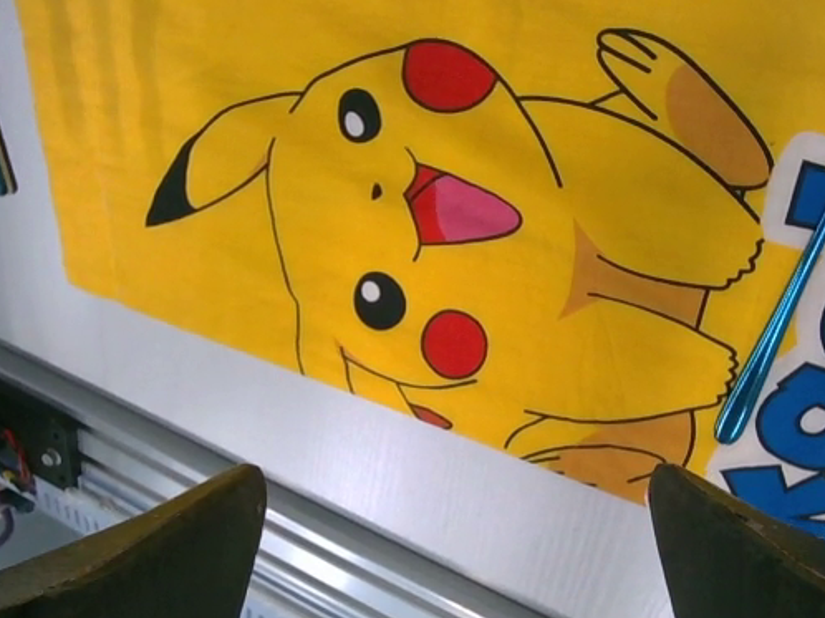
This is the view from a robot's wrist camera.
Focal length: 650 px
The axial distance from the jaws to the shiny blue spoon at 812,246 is 10 cm.
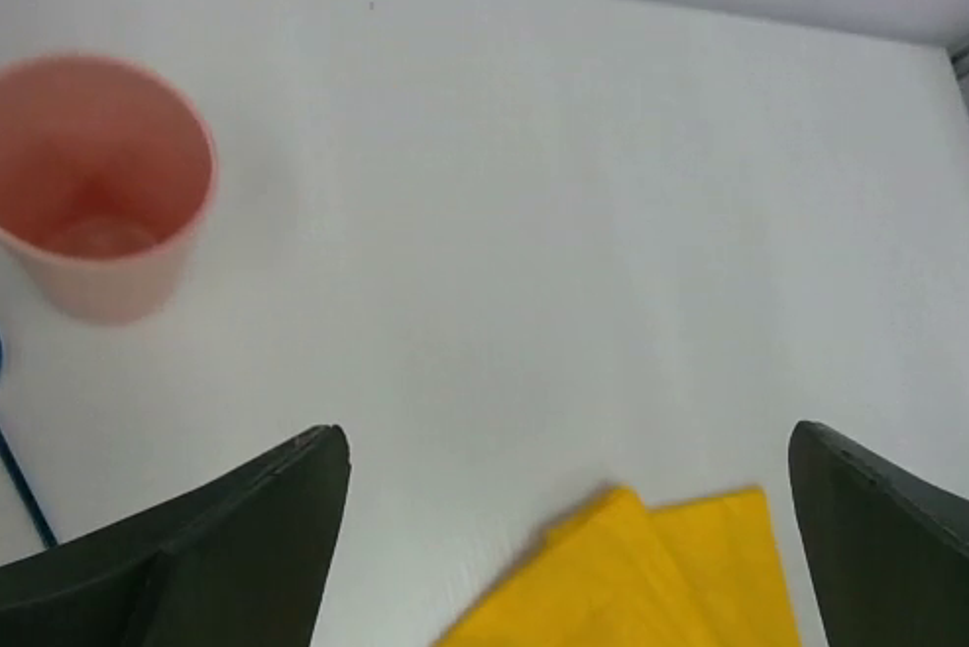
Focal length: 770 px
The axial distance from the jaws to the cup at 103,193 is 20 cm.
